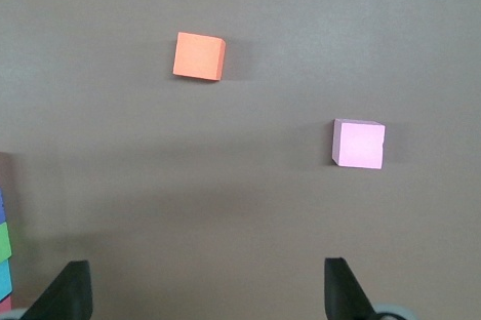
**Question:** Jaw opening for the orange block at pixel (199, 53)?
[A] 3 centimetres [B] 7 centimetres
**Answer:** B

